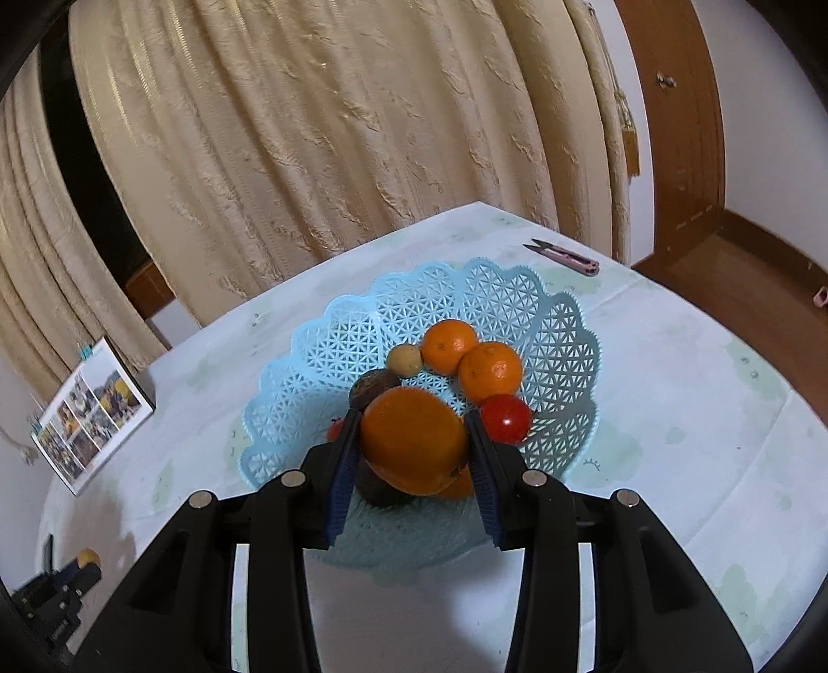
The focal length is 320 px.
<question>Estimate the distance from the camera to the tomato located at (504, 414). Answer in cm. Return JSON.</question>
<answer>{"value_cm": 15.5}</answer>
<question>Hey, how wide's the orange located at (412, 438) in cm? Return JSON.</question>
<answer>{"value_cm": 3.9}</answer>
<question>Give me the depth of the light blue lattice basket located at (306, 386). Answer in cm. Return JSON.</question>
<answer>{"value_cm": 22.9}</answer>
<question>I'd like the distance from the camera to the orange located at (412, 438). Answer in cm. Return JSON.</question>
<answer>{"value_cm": 9.6}</answer>
